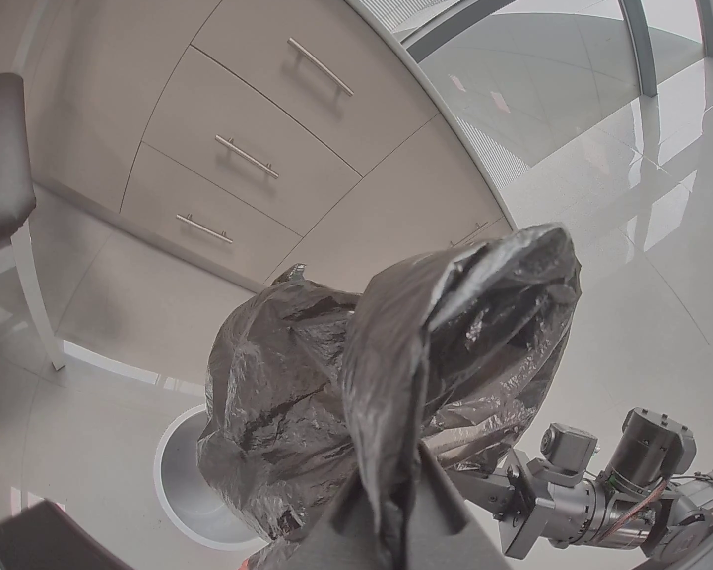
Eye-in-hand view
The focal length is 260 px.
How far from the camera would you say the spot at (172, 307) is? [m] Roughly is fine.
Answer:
0.64 m
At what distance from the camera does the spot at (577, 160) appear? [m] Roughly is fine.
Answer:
0.91 m
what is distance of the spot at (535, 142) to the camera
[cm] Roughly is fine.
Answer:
95 cm
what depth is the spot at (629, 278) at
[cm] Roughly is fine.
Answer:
61 cm
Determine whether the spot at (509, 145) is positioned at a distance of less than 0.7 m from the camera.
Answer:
nope
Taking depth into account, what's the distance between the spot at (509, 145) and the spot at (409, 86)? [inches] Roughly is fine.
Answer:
32 in
